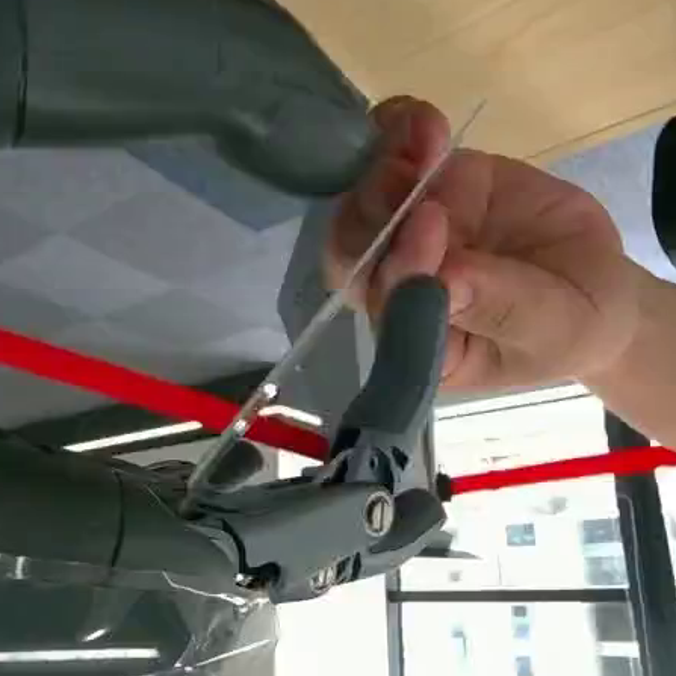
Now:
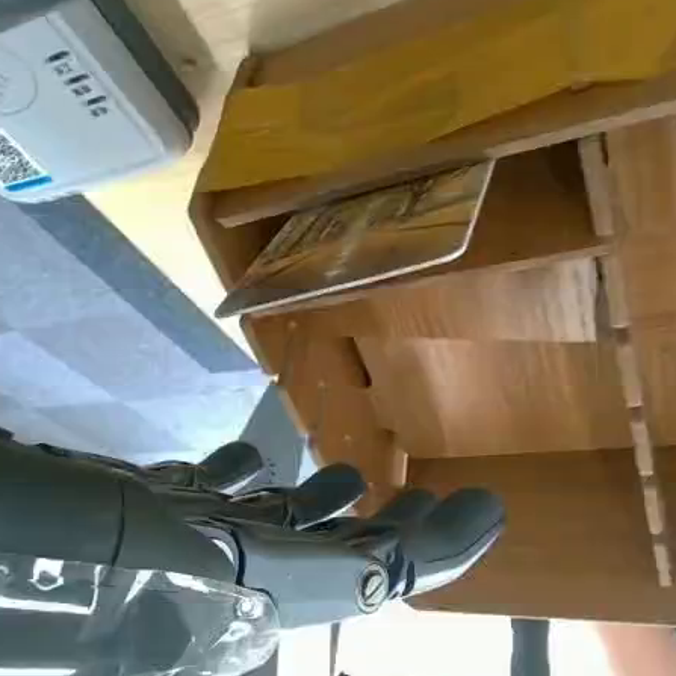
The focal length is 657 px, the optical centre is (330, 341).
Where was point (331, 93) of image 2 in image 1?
out of view
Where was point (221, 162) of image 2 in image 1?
out of view
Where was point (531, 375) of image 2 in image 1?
out of view
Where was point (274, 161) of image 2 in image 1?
out of view
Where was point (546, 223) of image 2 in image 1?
out of view
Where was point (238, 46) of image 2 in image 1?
out of view
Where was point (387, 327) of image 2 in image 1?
out of view
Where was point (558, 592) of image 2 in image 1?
out of view
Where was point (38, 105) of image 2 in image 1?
out of view
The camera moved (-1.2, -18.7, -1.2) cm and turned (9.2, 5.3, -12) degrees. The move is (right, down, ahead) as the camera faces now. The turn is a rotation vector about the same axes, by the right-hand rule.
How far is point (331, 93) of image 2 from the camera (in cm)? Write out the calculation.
Same point in image 1: out of view, so can't triangulate
Depth by eye: about 18.3 cm
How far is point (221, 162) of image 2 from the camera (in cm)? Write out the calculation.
Same point in image 1: out of view, so can't triangulate
Depth by eye: about 18.4 cm
